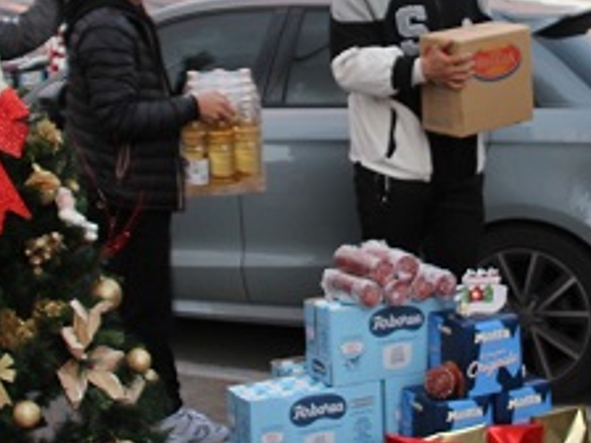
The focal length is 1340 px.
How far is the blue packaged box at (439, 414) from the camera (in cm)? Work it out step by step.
Edge pixels: (399, 410), (491, 419)
Real span ≈ 28.4 cm
Span in the image = √((491 − 399)² + (419 − 410)²) = 92 px
Distance from the camera = focal length × real span ÷ span in the image = 1340 × 28.4 ÷ 92 = 413.7 cm
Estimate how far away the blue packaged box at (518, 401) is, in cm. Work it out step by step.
Edge pixels: (491, 415), (551, 390)
Real span ≈ 20.2 cm
Span in the image = √((551 − 491)² + (415 − 390)²) = 65 px
Distance from the camera = focal length × real span ÷ span in the image = 1340 × 20.2 ÷ 65 = 416.4 cm
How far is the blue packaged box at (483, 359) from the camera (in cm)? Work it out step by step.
Edge pixels: (428, 354), (523, 354)
Real span ≈ 29.5 cm
Span in the image = 523 − 428 = 95 px
Distance from the camera = focal length × real span ÷ span in the image = 1340 × 29.5 ÷ 95 = 416.1 cm
